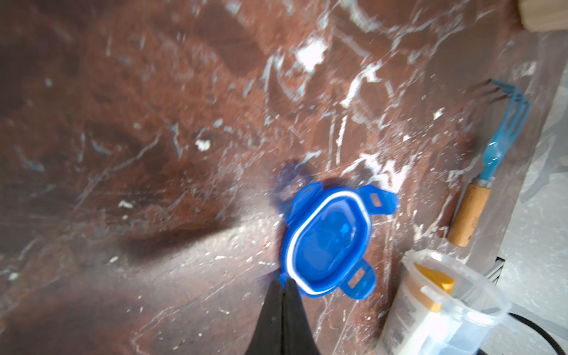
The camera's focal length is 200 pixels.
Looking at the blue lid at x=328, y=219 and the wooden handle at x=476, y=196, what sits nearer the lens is the blue lid.
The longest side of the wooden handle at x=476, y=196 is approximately 7.9 cm.
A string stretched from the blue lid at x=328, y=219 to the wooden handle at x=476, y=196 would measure 23.4 cm.
